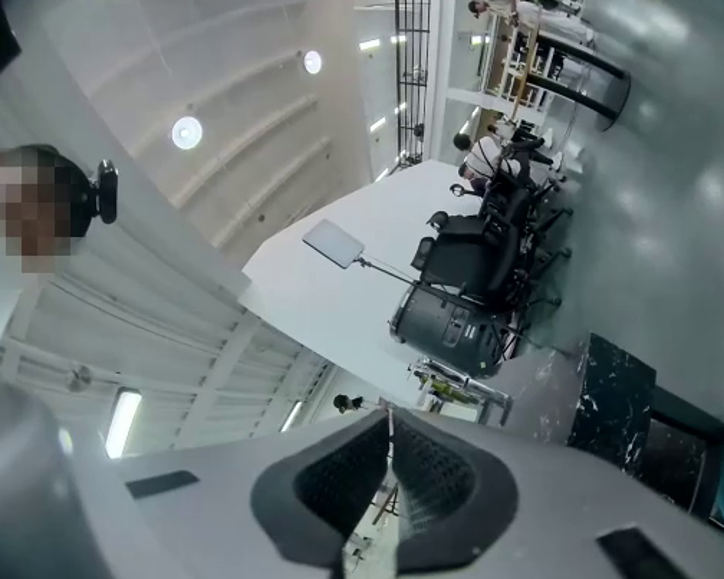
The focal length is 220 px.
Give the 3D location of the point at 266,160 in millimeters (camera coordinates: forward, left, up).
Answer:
(5305, 2630, 3488)

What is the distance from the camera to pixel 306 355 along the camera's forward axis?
4096mm

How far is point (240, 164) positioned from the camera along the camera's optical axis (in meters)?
4.76

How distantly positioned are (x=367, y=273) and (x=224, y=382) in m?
2.06

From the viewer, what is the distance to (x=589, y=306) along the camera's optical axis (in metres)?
0.76

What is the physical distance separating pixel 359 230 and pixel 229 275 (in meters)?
1.75

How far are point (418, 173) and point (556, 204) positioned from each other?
101.31 inches

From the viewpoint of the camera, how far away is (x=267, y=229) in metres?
6.11

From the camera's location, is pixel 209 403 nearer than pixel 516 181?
No

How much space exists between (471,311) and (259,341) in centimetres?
265.0

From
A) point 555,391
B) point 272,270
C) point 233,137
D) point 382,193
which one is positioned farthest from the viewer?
point 233,137

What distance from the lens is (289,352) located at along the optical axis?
3.67 meters

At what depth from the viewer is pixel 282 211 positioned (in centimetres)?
630.6

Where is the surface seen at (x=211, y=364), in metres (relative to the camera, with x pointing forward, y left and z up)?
(2.232, 1.769, -0.838)

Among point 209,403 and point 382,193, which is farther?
point 382,193

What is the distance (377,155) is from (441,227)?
7052mm

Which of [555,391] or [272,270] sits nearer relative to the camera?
[555,391]

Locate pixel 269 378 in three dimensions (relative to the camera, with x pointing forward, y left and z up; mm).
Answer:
(3372, 1574, -1462)

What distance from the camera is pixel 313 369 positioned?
4.54m

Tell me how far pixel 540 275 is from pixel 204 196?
6.19 m

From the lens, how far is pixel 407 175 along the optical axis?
3.66 metres

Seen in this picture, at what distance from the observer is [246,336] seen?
2361mm

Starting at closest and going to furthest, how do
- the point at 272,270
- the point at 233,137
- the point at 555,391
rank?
the point at 555,391 → the point at 272,270 → the point at 233,137
